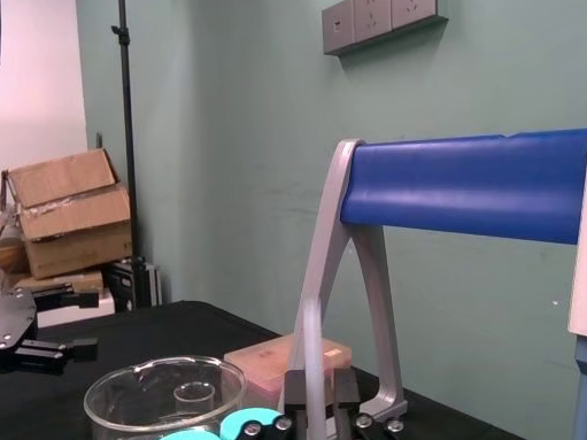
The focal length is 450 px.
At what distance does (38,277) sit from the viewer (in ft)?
5.67

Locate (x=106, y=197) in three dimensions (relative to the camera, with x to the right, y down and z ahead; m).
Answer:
(-0.745, -0.092, 1.793)

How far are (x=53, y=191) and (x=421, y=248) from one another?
146.1 centimetres

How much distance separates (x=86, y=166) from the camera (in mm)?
1777

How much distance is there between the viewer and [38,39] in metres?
2.38

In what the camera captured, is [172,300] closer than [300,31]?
No

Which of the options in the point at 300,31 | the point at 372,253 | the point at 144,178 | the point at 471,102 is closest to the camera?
the point at 372,253

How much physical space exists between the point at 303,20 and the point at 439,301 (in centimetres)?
66.4

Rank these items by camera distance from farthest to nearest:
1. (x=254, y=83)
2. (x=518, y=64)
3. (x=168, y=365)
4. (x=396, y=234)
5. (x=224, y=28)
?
(x=224, y=28) > (x=254, y=83) > (x=396, y=234) > (x=518, y=64) > (x=168, y=365)

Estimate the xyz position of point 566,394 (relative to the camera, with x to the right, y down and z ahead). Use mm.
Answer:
(385, 246, 630)

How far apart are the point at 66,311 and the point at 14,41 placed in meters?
1.56

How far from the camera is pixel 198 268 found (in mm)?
1549

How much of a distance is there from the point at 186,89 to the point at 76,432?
4.066 ft

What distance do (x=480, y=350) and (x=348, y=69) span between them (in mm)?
580

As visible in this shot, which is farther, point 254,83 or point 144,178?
point 144,178

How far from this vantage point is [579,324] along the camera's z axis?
212mm

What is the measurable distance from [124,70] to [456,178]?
3.408 ft

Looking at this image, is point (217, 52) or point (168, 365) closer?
point (168, 365)

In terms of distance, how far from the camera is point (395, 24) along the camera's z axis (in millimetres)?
761

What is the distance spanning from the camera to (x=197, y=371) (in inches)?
12.10

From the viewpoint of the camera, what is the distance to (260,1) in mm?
1122

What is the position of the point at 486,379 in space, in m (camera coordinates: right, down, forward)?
(0.312, 0.258, 0.726)

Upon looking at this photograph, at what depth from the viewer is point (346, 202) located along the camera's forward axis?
0.38 m
